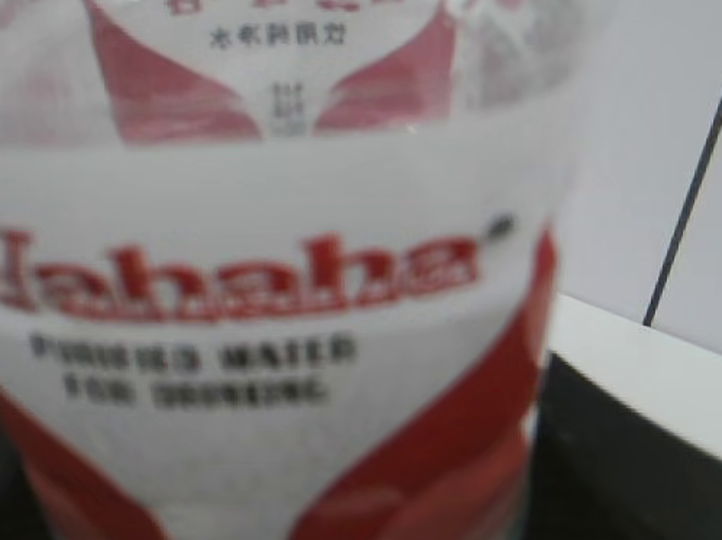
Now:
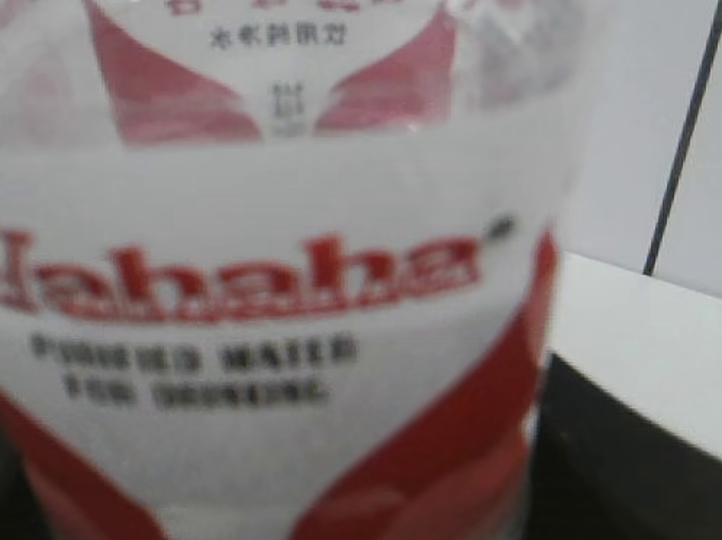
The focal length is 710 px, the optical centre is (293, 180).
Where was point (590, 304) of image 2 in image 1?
[595, 346]
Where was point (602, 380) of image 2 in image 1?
hidden
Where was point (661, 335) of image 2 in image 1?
[658, 377]
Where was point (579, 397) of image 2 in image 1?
on the gripper
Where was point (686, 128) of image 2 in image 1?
[689, 193]
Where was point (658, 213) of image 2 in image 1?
[660, 268]
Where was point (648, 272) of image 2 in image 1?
[648, 324]
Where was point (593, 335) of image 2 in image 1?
[597, 372]
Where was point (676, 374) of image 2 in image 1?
[670, 411]
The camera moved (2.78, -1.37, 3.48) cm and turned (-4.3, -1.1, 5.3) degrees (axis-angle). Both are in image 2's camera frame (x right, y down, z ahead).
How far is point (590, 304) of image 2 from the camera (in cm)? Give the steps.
Same point in image 1: (595, 346)
Lens distortion: small
Corrected for the turn = (595, 346) rotated by (4.3, 1.1, -5.3) degrees = (619, 263)
Shift in y = 263 - 304 = -41 px
Pixels from centre = 263 - 180 = 83 px
Depth = (focal length * move down - pixels from centre * move ahead) / shift = (710 * (-1.37) - 83 * 3.48) / (-41) = (-972.7 - 288.84) / (-41) = -1261.54 / (-41) = 30.8 cm
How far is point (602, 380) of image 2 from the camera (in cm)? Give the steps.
Same point in image 1: hidden, so can't triangulate
Depth ~ 27.2 cm
